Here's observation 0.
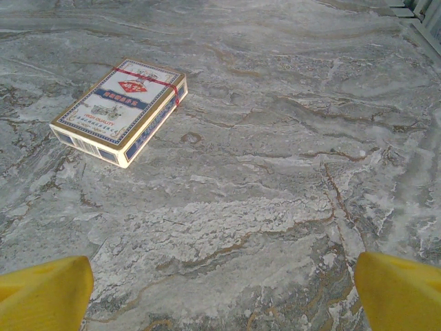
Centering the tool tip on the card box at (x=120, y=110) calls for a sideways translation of 3 inches to the left.
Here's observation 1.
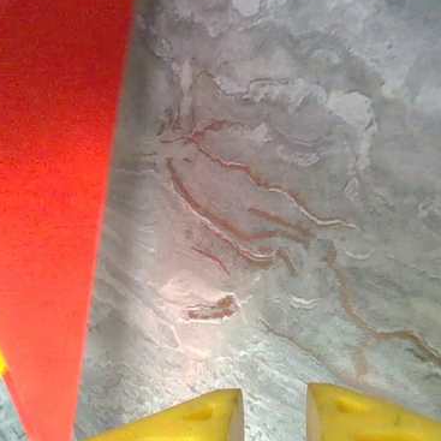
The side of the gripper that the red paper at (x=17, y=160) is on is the left.
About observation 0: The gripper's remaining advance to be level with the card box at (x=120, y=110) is 5 inches.
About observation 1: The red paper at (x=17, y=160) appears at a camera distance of 5 inches.
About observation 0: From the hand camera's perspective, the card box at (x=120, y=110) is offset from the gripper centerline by 1 inch up.
